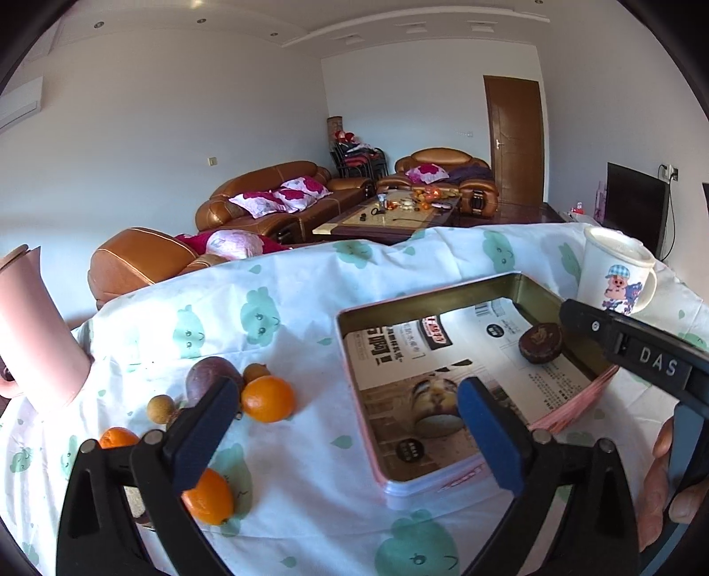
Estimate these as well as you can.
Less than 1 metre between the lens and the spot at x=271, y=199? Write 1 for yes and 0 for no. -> 0
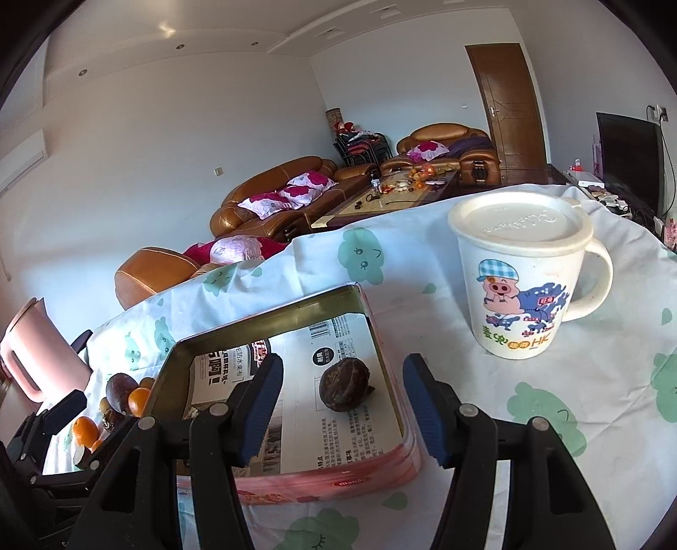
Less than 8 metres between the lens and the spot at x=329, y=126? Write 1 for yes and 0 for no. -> 1
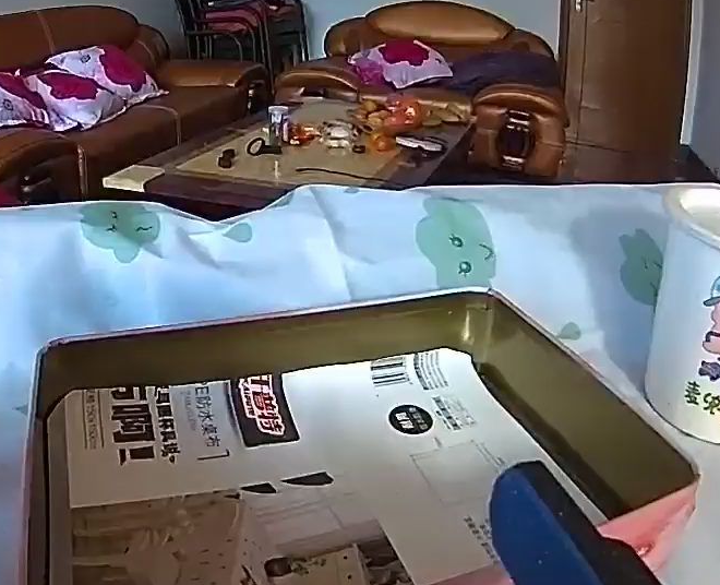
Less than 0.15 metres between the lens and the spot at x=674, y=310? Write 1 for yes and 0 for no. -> 0
